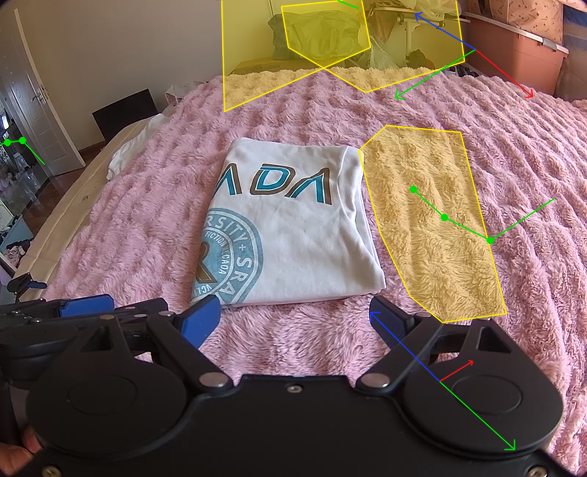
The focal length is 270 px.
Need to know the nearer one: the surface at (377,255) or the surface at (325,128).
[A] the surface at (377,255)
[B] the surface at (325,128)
A
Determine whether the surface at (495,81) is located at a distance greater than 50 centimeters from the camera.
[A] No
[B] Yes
B
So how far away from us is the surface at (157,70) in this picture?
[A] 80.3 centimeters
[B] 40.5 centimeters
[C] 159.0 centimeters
C
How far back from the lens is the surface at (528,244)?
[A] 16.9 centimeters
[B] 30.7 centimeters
B
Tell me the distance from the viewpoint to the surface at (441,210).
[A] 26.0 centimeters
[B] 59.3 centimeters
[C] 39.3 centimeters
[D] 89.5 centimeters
C
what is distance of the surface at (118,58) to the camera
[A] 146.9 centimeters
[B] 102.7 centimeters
A
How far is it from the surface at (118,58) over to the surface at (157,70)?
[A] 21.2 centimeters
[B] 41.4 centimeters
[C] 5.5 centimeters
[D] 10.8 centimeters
B
